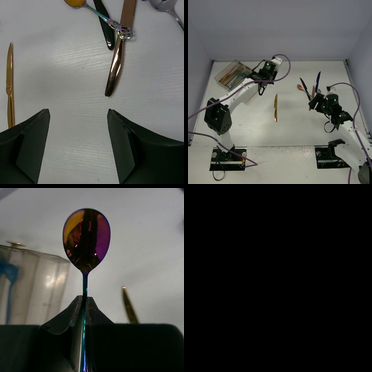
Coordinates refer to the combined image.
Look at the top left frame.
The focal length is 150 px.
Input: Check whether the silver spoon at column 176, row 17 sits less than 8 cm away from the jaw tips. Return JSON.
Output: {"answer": false}
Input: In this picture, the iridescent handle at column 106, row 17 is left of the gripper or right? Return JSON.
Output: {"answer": "right"}
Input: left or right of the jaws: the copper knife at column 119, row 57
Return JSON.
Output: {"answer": "right"}
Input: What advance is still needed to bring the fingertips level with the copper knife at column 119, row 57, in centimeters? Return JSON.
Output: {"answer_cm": 11.3}
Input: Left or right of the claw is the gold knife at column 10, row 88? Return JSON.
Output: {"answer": "left"}
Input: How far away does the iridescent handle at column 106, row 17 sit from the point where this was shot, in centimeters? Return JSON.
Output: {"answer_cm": 24.2}
